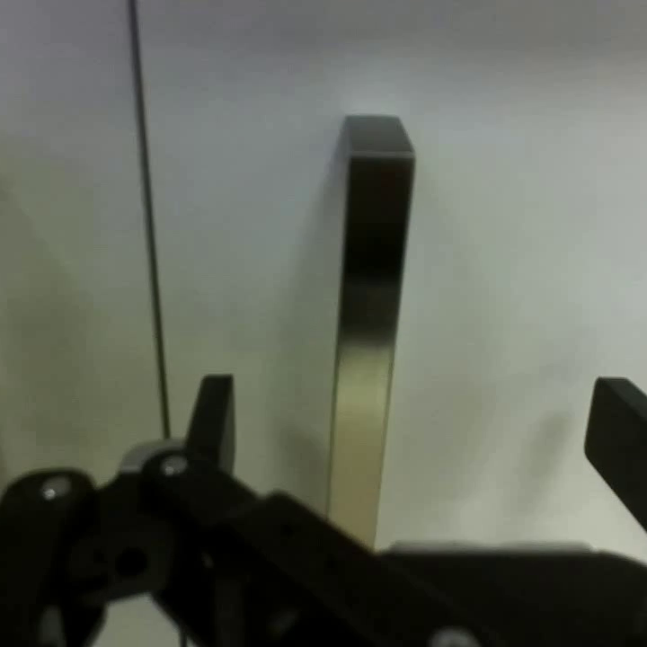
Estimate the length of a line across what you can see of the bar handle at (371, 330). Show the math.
Physical size ≈ 1.3 cm
Opposite edges: (337, 329), (397, 332)
Apparent size = √((397 − 337)² + (332 − 329)²) = 60 px
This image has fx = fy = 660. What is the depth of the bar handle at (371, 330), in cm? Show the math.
Depth = focal length × physical size ÷ apparent size = 660 × 1.3 ÷ 60 = 14.3 cm
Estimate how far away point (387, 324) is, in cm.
13.9
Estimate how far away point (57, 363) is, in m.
0.183
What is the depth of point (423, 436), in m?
0.187
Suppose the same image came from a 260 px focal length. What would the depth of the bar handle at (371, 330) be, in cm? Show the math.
Depth = focal length × physical size ÷ apparent size = 260 × 1.3 ÷ 60 = 5.6 cm
